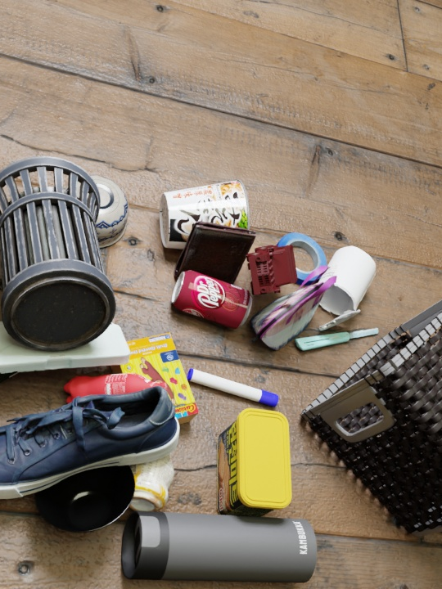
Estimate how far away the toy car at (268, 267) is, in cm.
115.7
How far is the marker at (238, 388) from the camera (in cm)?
112.4
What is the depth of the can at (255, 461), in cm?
103.0
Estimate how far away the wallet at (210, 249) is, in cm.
116.0
